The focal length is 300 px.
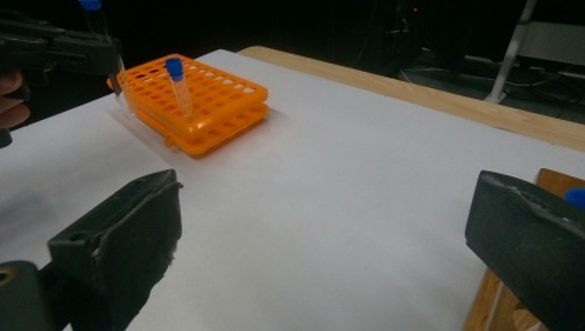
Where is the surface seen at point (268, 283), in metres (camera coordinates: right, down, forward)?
(-0.018, 0.091, 0.230)

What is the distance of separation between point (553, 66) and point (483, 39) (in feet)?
1.294

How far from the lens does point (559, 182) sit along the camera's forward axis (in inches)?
6.73

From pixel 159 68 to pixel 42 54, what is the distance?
0.261 meters

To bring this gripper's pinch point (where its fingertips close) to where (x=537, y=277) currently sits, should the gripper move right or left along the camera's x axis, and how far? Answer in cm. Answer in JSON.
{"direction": "right", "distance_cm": 4.6}

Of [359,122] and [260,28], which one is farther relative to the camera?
[260,28]

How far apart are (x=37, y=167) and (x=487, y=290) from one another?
487 mm

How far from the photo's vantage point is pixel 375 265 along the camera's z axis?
0.234 m

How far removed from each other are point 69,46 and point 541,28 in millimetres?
1701

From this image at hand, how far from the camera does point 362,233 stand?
0.258m

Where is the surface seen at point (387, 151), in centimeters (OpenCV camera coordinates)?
(10.8, -1.6, 34.0)

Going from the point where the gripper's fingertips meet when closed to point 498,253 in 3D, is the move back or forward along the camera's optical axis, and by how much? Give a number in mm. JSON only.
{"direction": "back", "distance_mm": 36}

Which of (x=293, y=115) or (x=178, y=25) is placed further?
(x=178, y=25)

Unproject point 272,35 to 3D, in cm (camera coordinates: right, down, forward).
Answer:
(-10.7, -71.3, 164.3)

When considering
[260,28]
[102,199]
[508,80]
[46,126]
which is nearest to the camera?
[102,199]

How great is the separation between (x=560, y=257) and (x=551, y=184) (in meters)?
0.145

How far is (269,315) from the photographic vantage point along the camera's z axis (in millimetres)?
212

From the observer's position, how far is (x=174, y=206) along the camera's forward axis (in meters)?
0.081

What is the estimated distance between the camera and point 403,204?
278 millimetres

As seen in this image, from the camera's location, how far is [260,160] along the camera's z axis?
0.347 metres

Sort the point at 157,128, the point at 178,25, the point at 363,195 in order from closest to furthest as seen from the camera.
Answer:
the point at 363,195, the point at 157,128, the point at 178,25

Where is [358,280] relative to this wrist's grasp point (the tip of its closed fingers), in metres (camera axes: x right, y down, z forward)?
(0.041, 0.081, 0.113)

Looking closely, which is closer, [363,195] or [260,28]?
[363,195]

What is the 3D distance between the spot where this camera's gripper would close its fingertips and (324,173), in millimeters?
210

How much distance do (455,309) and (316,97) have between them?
1.072 ft

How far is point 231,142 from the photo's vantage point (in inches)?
14.92

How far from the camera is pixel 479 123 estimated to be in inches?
14.35
